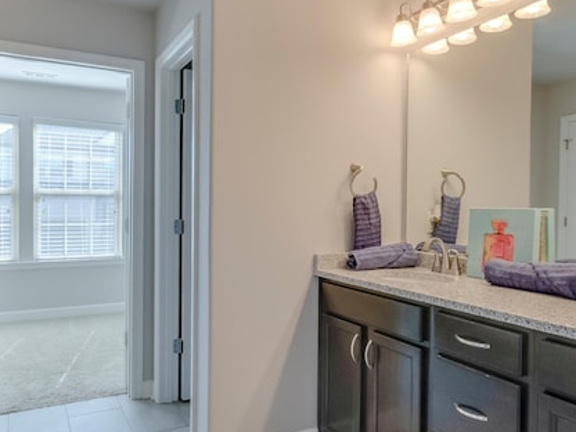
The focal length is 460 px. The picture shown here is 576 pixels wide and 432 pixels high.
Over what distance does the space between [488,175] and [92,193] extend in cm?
432

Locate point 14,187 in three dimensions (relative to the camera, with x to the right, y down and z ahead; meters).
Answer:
(-2.92, -0.30, 4.70)

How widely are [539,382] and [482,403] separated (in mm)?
216

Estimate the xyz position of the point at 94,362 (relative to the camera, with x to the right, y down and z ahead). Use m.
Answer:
(-1.50, 1.13, 3.49)

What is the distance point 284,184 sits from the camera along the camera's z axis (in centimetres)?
218

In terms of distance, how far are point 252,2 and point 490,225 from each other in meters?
1.45

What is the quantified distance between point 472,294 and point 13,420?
8.21 ft

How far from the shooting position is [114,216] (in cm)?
525

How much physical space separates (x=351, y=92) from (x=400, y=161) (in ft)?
1.55

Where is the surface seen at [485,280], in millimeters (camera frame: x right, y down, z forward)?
(812, 265, 1978)

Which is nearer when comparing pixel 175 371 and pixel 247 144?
pixel 247 144

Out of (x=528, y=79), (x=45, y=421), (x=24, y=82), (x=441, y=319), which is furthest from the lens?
(x=24, y=82)

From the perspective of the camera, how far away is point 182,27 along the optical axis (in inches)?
93.0

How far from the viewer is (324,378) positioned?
2.27 meters

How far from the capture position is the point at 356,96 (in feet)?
7.76

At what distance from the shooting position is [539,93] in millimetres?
1947

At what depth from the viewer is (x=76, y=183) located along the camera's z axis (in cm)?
504

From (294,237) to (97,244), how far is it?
3.69 meters

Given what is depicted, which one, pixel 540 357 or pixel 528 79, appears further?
pixel 528 79

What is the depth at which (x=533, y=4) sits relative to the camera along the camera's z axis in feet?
6.34

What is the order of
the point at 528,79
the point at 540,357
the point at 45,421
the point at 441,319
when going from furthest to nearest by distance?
the point at 45,421
the point at 528,79
the point at 441,319
the point at 540,357

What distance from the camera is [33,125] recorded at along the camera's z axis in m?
4.72

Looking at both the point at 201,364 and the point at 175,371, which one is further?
the point at 175,371
